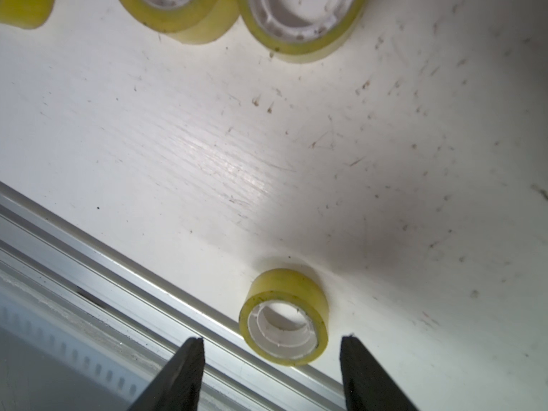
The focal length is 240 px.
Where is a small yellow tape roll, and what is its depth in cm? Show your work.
Position in the image: (289, 342)
Opposite edges: (282, 364), (285, 268)
Span in the image = √((285 - 282)² + (364 - 268)²) = 96 px
True span ≈ 4.8 cm
Distance from the camera = focal length · true span / span in the image = 240 · 4.8 / 96 = 12.0 cm
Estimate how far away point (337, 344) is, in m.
0.138
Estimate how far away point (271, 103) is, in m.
0.100
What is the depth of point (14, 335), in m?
0.203
